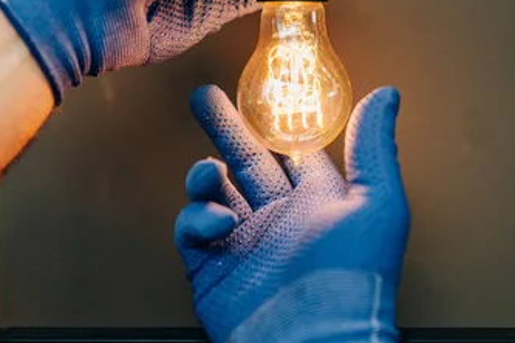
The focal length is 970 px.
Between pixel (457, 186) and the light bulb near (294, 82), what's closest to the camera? light bulb near (294, 82)
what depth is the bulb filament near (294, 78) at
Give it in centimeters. 54.6
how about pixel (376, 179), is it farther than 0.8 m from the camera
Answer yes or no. no
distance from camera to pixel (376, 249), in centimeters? 56.5
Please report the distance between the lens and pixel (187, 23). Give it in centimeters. 58.5
